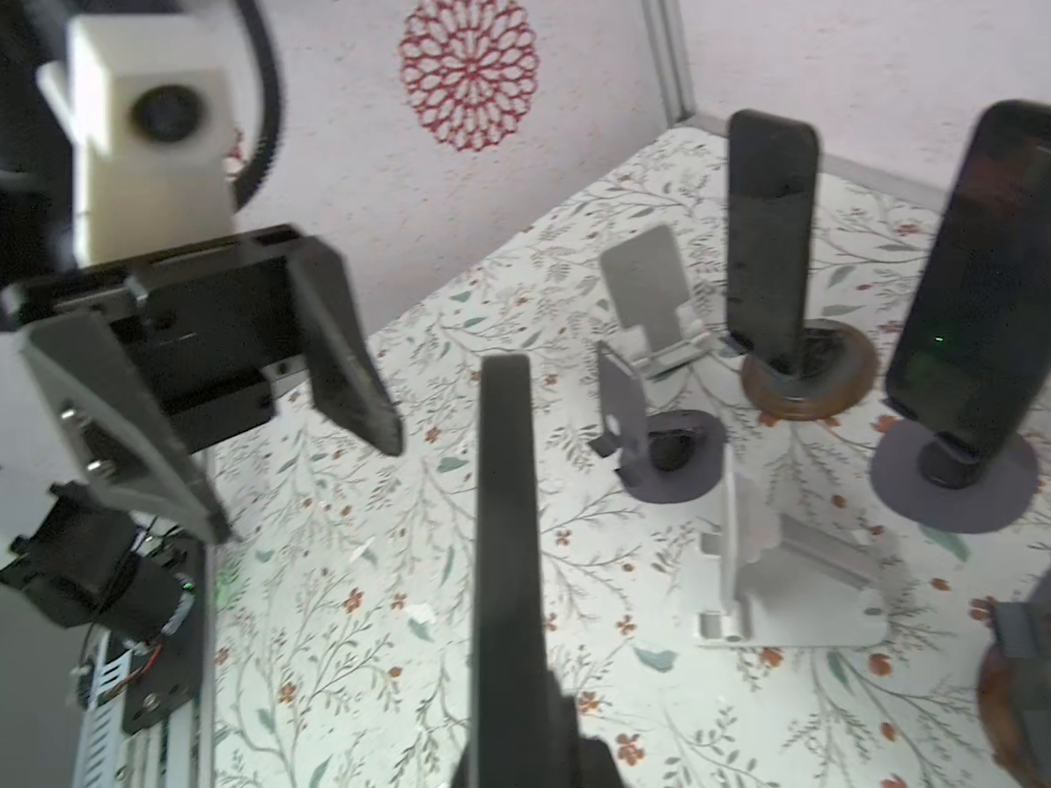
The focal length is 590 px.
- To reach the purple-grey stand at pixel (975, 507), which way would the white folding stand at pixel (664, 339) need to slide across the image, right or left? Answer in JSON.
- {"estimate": "right"}
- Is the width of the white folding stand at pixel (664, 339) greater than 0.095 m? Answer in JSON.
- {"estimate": false}
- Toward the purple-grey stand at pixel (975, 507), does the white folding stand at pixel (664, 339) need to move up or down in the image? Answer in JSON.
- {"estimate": "down"}
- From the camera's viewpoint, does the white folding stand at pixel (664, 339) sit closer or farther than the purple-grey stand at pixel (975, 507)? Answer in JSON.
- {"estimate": "farther"}
